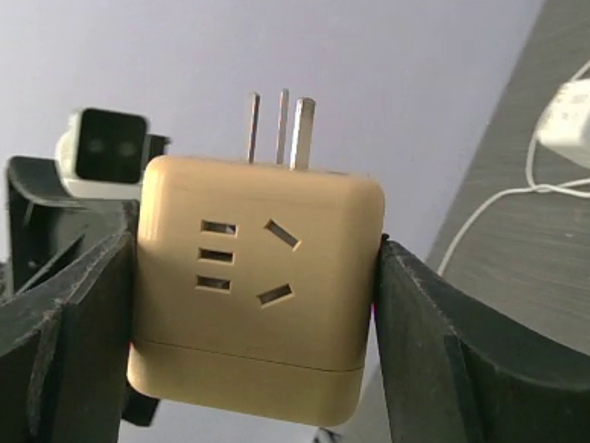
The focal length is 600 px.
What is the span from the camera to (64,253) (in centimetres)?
23.3

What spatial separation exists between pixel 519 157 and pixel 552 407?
604mm

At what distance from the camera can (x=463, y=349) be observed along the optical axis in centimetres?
8.8

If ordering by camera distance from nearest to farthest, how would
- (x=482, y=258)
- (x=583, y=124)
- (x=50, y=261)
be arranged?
(x=50, y=261)
(x=583, y=124)
(x=482, y=258)

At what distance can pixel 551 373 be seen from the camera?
0.072 meters

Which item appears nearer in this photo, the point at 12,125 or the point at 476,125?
the point at 12,125

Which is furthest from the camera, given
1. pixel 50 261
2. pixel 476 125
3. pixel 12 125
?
pixel 476 125

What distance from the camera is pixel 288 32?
750 mm

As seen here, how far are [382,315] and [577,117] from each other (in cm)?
36.3

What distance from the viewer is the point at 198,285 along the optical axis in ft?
0.432

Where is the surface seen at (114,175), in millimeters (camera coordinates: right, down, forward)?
(-105, -27, 343)

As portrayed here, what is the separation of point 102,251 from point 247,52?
652 mm

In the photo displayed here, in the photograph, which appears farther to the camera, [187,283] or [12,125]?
[12,125]

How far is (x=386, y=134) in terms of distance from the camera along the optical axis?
0.782 m

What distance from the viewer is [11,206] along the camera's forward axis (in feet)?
0.867

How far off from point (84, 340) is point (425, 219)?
0.726m

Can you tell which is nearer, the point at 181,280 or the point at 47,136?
the point at 181,280

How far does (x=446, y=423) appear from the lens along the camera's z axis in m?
0.096

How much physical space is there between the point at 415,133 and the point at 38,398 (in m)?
0.744

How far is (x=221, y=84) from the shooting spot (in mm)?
740

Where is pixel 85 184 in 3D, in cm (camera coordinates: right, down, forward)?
(-11.8, -2.1, 32.9)

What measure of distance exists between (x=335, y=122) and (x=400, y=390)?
66.2 cm

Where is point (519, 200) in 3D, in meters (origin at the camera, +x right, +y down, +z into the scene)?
(0.217, -0.021, 0.586)
